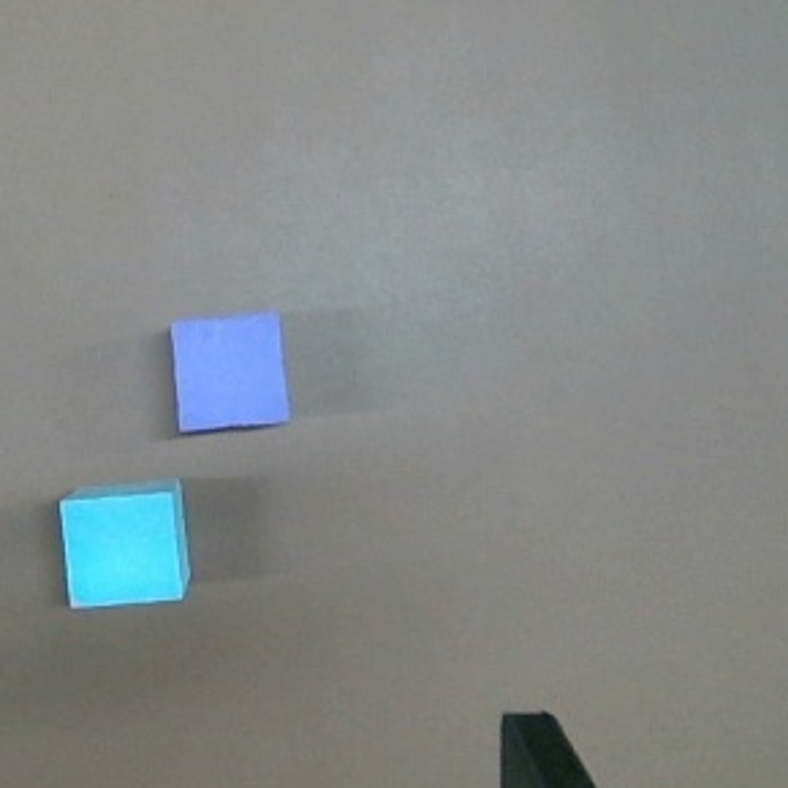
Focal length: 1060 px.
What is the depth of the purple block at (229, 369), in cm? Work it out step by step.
True size ≈ 6.0 cm
Edge pixels: (224, 315), (235, 426)
Apparent size = √((235 − 224)² + (426 − 315)²) = 112 px
Distance from the camera = focal length × true size / apparent size = 1060 × 6.0 / 112 = 56.8 cm
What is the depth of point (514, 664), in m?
0.620
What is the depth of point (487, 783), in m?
0.620
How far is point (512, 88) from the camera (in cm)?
62.1
